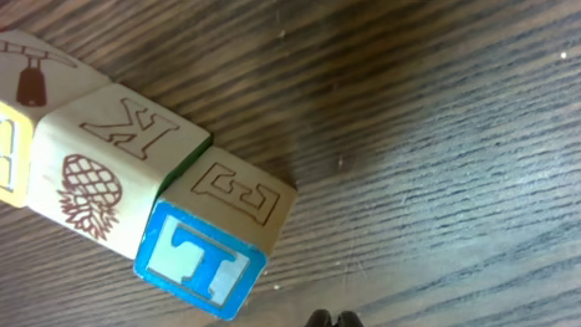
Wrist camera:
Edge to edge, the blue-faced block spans 1.1 inches.
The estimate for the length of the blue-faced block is 1.6 inches.
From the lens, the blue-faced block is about 4.0 inches away.
